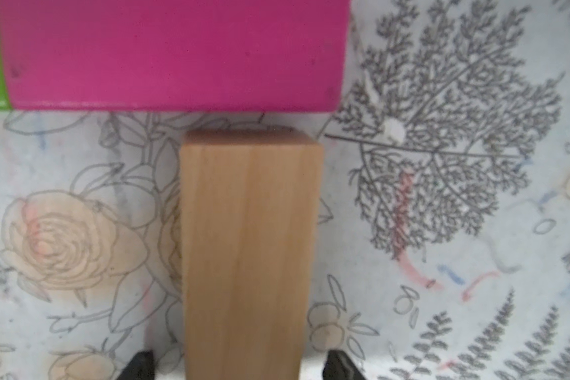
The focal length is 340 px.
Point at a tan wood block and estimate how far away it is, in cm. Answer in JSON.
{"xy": [249, 175], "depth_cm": 6.8}
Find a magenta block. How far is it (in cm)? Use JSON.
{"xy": [149, 14], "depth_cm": 5.7}
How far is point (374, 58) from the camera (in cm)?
7.7
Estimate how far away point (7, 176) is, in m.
0.077
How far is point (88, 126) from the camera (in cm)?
7.6
